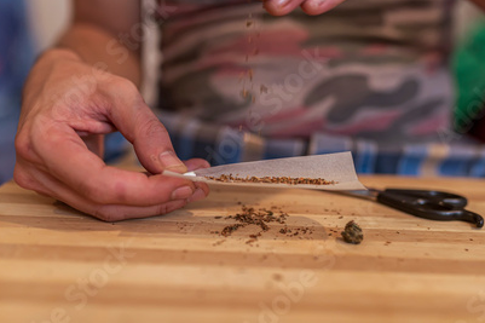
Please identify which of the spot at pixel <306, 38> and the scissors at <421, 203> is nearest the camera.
The scissors at <421, 203> is the nearer one.

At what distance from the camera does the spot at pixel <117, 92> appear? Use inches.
About 15.1 in from the camera.

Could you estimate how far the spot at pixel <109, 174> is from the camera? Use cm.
Approximately 35.2 cm.

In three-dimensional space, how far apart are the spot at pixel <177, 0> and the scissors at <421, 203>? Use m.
Looks like 0.302 m.

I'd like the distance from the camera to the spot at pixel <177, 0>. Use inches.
That's 23.6 in.

